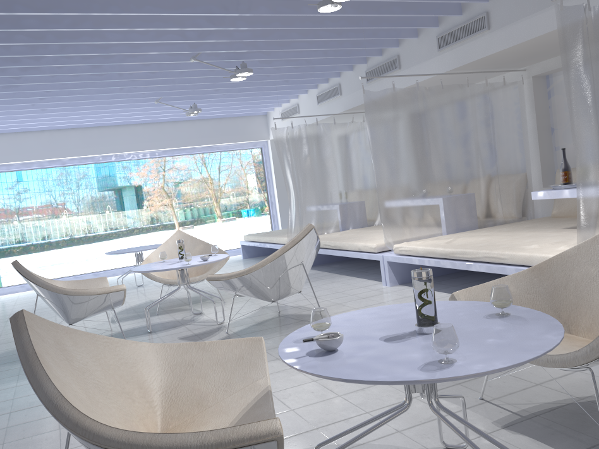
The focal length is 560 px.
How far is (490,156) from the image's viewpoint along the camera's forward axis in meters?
5.85

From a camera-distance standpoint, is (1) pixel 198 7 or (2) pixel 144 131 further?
(2) pixel 144 131

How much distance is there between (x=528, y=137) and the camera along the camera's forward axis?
6111mm

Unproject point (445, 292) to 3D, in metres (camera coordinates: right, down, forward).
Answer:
(1.23, 0.57, 4.74)

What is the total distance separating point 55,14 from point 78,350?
9.98 ft

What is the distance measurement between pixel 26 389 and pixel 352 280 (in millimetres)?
3384

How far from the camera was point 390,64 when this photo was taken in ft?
21.3

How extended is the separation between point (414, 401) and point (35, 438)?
1786 millimetres

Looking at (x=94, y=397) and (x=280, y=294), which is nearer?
(x=94, y=397)

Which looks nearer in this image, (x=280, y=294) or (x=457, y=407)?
(x=457, y=407)

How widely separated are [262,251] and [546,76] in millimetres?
5144

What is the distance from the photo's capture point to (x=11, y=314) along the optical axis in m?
6.51

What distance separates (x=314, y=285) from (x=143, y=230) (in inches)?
241

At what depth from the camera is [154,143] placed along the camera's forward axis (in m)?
9.37

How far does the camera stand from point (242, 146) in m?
10.1

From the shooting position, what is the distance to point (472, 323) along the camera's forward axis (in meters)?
1.71

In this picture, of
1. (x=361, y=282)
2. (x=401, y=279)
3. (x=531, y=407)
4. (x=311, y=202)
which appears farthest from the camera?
(x=311, y=202)

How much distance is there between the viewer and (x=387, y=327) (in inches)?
70.3

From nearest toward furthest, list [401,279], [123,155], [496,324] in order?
[496,324] < [401,279] < [123,155]

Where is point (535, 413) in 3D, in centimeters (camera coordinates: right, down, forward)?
(94, 76, 224)

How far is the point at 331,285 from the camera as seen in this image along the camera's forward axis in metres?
5.78

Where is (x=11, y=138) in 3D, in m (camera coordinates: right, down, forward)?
(-4.40, -1.31, 8.49)

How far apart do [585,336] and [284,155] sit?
5335 mm
